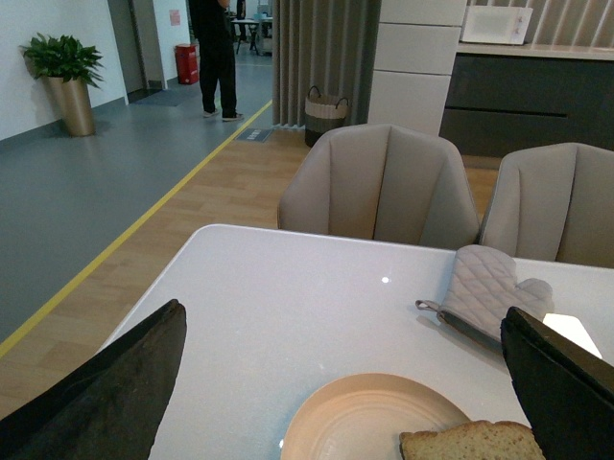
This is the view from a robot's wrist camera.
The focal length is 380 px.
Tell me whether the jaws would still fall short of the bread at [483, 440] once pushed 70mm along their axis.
yes
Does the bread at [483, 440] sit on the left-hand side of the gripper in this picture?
no
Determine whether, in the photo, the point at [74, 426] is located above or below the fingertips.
below
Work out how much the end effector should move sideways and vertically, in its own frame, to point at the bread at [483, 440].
right 167mm, down 297mm
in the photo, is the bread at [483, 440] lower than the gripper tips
yes
